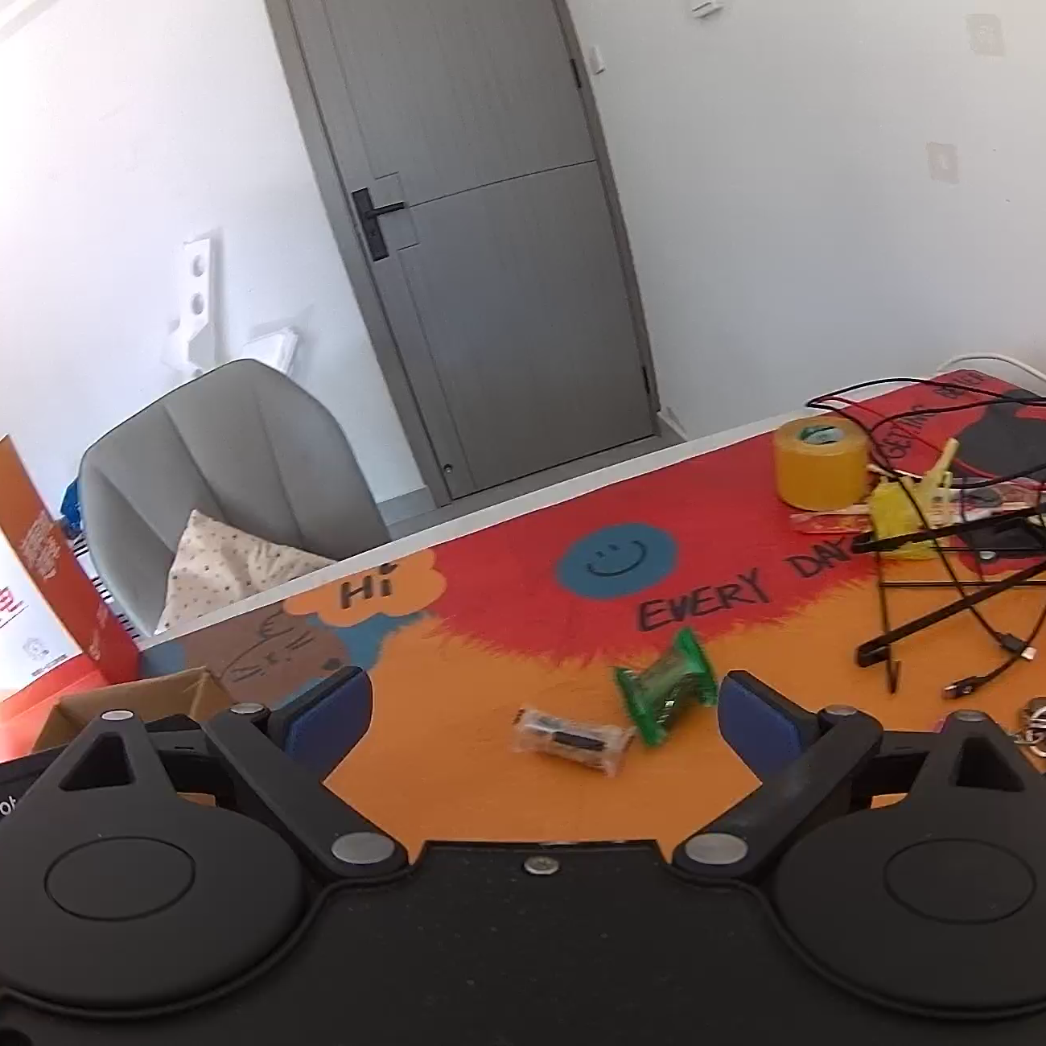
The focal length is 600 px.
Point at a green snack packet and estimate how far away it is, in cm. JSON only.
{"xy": [678, 681], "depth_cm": 31.2}
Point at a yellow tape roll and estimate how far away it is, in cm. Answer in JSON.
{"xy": [821, 455], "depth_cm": 41.9}
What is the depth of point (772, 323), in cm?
114.3
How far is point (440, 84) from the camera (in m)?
1.412
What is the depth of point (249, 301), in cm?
161.5
